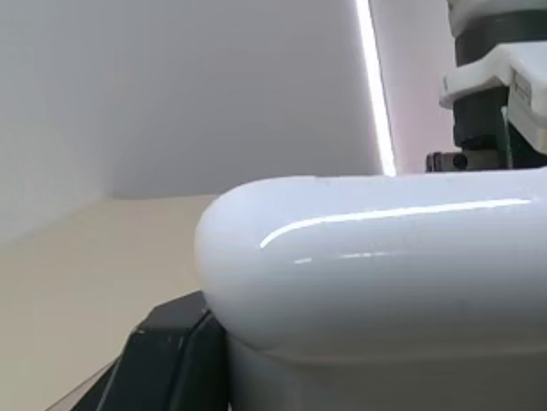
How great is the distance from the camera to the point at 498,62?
0.246 m

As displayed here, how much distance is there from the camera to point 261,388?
8.6 cm

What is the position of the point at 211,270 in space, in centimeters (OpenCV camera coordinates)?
(-0.7, 0.7, 7.8)

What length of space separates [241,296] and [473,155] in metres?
0.241

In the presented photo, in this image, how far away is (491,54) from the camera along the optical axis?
254 mm

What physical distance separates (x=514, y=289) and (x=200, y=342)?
35 mm

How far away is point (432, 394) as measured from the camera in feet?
0.274

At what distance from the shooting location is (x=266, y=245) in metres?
0.075

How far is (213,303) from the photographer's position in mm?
79

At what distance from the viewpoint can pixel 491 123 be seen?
0.272 m

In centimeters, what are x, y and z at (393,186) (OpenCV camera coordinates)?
(1.4, -0.2, 7.9)

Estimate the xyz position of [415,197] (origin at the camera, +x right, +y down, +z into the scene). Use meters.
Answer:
(0.016, -0.001, 0.076)

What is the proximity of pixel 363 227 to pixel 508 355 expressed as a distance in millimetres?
24

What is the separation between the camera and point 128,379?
7.1cm

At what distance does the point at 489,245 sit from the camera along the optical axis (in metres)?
0.071
